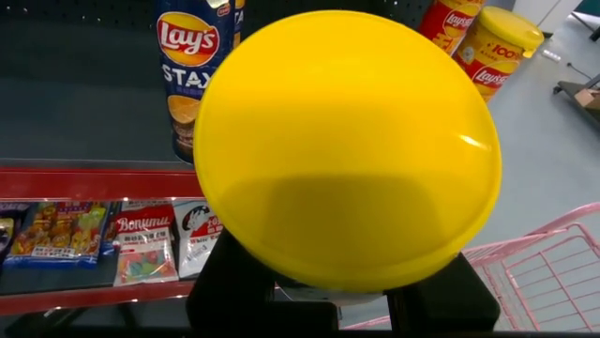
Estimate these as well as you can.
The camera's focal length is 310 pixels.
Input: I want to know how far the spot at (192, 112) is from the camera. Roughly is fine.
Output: Depth: 0.30 m.
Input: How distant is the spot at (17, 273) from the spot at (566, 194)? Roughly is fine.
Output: roughly 2.86 m
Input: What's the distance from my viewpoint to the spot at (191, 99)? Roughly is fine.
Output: Roughly 0.29 m from the viewpoint.
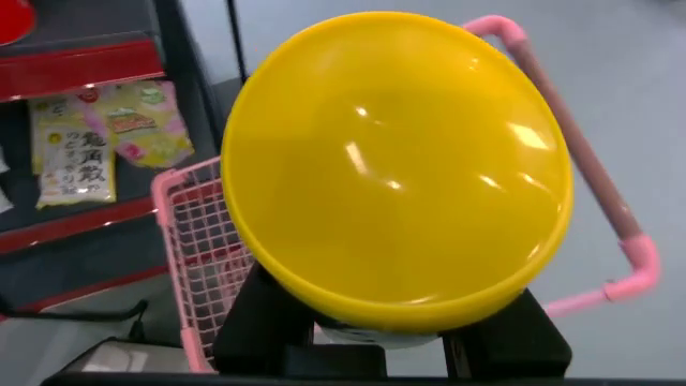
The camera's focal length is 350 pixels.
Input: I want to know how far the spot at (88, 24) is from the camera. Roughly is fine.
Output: Depth: 0.37 m.
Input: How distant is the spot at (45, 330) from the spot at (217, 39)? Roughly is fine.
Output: roughly 1.05 m
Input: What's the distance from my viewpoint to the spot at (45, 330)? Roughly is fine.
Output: Roughly 1.04 m from the viewpoint.
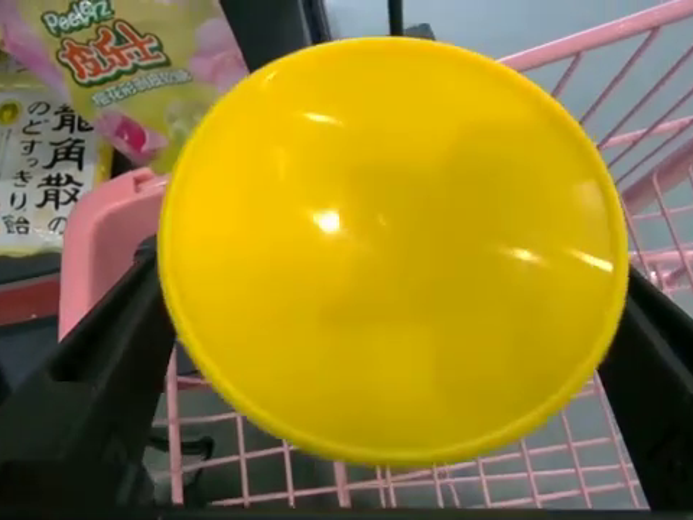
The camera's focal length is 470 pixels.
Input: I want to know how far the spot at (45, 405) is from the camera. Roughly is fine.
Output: Depth: 0.08 m.
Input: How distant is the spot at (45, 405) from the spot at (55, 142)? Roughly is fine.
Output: roughly 0.44 m
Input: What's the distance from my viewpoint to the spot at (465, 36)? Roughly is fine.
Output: Roughly 1.11 m from the viewpoint.
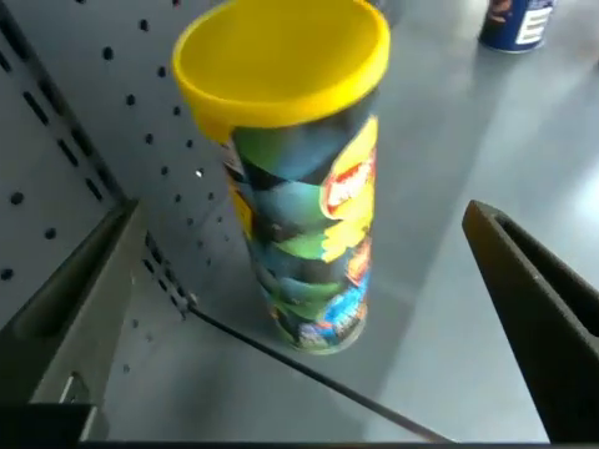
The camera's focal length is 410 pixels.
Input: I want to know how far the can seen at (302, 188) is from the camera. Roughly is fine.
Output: Depth: 0.15 m.
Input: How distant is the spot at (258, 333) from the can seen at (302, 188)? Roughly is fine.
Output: roughly 0.18 m
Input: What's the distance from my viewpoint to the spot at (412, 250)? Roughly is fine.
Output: Roughly 0.32 m from the viewpoint.
